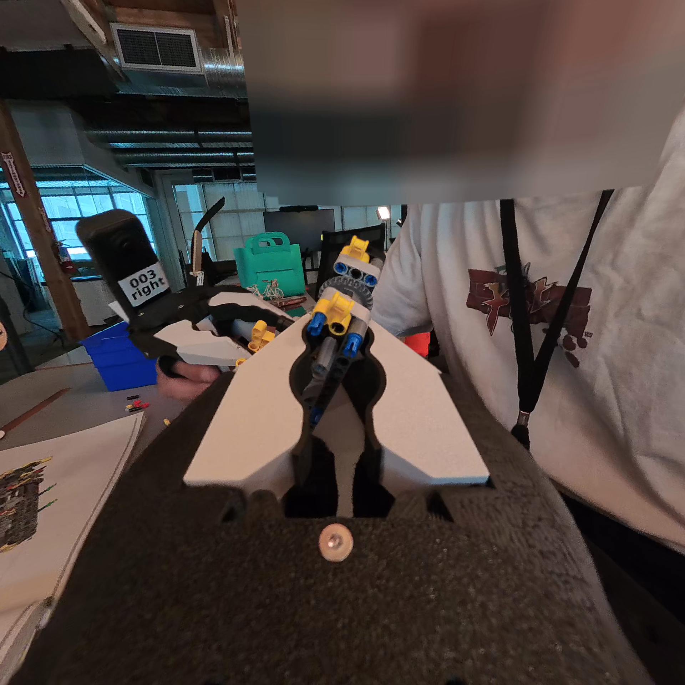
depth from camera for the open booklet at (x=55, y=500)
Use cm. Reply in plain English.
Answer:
That's 28.4 centimetres.
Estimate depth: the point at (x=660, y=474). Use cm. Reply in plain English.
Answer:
22.3 centimetres from the camera.
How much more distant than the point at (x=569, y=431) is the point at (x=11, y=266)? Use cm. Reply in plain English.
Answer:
The point at (x=11, y=266) sits 433.6 centimetres further back.
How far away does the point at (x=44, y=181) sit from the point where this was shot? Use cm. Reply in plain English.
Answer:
Close to 494.8 centimetres.
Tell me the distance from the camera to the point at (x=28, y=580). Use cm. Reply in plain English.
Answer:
I'd estimate 21.1 centimetres.
